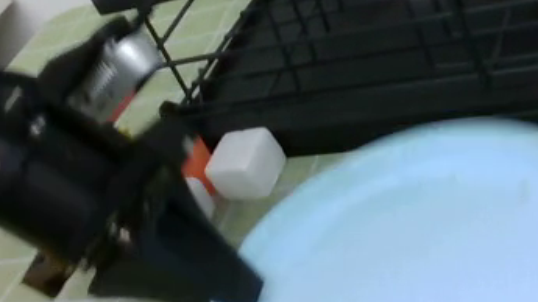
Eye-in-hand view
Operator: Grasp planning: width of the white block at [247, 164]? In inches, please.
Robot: Best guess: 1.7 in.
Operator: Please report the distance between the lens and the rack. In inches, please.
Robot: That's 20.1 in.
